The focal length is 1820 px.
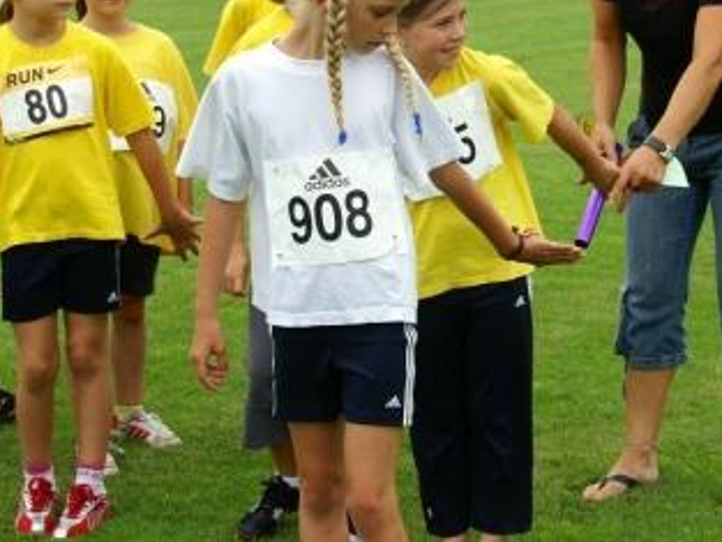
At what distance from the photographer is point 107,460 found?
599 cm

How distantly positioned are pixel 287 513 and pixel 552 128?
1.59m

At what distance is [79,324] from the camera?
5.60m

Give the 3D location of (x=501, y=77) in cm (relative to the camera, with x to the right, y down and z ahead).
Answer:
(37, -51, 475)

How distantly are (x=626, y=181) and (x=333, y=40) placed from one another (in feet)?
4.48

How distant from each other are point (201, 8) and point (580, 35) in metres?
5.89

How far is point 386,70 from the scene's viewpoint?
4.08m

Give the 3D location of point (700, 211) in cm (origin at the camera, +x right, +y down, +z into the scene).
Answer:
(105, -18, 556)

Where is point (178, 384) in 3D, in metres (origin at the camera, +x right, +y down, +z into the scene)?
(-0.71, 0.44, 7.20)

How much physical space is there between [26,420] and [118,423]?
960 mm

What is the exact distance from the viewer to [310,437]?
13.7 ft

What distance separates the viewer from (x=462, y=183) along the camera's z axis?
14.0 ft

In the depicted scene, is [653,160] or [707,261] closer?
[653,160]

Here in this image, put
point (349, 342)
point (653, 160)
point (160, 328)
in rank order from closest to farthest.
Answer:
1. point (349, 342)
2. point (653, 160)
3. point (160, 328)

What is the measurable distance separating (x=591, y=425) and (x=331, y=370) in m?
2.56

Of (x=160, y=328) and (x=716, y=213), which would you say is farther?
(x=160, y=328)

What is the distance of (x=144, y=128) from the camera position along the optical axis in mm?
5544

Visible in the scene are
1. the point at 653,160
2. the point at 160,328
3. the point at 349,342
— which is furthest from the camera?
the point at 160,328

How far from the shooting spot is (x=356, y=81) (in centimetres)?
403

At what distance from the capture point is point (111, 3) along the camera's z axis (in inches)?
234

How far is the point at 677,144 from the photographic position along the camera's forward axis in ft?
16.7

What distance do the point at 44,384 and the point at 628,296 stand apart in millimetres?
1810

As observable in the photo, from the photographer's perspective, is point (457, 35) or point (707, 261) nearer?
point (457, 35)
